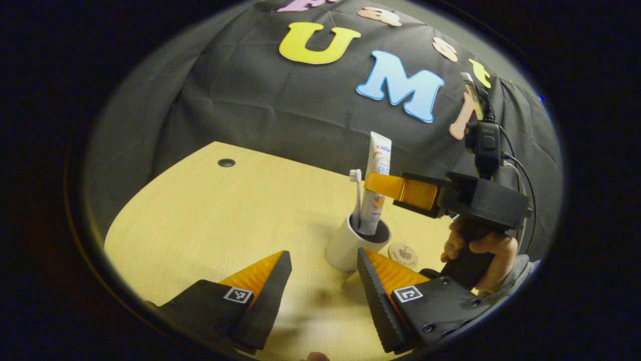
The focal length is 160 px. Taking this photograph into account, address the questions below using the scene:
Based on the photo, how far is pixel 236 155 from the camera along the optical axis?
559 mm

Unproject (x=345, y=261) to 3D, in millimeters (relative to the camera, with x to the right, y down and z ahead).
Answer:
(44, 157, 258)

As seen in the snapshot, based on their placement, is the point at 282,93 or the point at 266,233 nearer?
the point at 266,233

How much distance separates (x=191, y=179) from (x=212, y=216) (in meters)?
0.176

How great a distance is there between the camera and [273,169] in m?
0.559

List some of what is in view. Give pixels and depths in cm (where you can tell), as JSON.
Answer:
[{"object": "wooden desktop", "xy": [226, 220], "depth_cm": 29.3}, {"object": "pale pink toothbrush", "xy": [358, 202]}, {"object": "white toothpaste tube", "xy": [379, 158], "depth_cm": 22.3}, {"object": "white cup", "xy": [345, 248], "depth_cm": 24.9}, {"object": "round brown coaster", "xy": [403, 252], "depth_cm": 35.4}]

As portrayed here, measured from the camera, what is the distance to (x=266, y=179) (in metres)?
0.483

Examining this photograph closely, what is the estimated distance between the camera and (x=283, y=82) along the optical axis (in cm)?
52.7

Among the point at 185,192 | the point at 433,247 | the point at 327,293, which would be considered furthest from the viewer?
the point at 433,247

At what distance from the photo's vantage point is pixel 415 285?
0.203ft

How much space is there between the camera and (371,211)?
23.6 centimetres

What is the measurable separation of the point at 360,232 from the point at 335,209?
205 mm

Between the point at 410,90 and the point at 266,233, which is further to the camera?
the point at 410,90

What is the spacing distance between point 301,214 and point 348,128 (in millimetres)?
465

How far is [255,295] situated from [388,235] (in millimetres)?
233

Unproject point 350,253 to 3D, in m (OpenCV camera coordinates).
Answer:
(0.050, 0.131, 0.245)

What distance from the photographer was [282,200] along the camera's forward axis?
0.418 m

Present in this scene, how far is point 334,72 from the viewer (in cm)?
50.7
